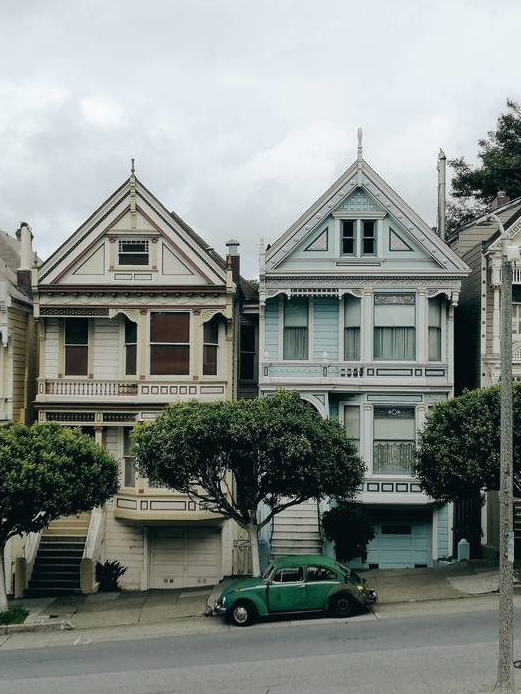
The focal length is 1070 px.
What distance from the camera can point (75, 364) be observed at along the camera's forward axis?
116 feet

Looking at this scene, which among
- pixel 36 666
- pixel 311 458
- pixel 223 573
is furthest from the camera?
pixel 223 573

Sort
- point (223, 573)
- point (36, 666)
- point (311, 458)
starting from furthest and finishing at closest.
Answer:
point (223, 573), point (311, 458), point (36, 666)

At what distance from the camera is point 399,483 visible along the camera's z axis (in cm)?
3364

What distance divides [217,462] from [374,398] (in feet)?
24.7

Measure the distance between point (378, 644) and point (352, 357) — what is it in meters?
12.8

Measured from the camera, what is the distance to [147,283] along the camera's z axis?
34.8 metres

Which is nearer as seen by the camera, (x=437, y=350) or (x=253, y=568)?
(x=253, y=568)

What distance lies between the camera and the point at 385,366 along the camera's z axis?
3427 centimetres

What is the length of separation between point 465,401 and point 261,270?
27.0 feet

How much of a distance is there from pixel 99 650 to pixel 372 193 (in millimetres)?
17082

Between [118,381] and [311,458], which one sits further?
[118,381]

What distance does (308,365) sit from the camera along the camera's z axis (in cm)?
3450

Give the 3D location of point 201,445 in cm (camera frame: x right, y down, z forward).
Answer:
(-157, 262, 2840)

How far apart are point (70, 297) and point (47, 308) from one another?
32.8 inches

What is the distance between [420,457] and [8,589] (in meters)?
13.7

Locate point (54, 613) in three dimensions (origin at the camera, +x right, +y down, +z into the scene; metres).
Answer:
(-5.79, 7.50, 29.91)

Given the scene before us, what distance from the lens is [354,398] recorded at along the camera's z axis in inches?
1359

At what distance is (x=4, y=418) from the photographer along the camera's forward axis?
114ft

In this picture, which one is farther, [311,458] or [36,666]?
[311,458]

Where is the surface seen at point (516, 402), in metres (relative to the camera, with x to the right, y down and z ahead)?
(6.86, 1.49, 28.81)

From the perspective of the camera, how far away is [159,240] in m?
34.8

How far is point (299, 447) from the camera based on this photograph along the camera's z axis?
92.5 ft
